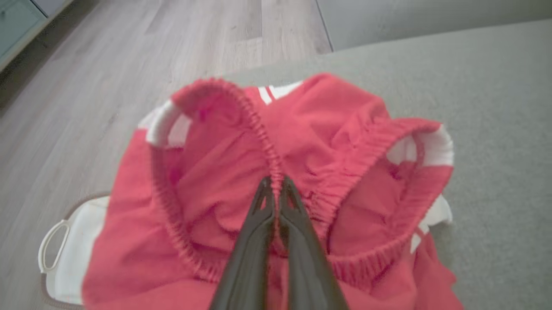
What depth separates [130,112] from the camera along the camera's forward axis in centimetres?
90.1

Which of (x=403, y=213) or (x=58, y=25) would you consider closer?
(x=403, y=213)

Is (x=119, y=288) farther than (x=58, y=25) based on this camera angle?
No

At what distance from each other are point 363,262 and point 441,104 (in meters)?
0.171

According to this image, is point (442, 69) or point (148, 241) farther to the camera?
point (442, 69)

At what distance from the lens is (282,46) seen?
935 millimetres

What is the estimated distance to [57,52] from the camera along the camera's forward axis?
1.427 m

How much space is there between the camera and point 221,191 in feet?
0.348

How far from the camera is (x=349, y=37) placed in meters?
0.483

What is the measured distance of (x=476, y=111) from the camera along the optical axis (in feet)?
0.555

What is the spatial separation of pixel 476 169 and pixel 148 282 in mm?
216

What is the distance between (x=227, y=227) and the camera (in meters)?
0.104

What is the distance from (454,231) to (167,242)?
0.170m

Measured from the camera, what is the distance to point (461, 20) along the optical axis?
37.3cm

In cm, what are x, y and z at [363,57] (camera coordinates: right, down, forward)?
(10.2, -12.5, 24.1)

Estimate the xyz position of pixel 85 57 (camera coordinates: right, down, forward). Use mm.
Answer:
(-1207, -673, 1268)

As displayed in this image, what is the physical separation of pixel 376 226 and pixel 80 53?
1.970 m
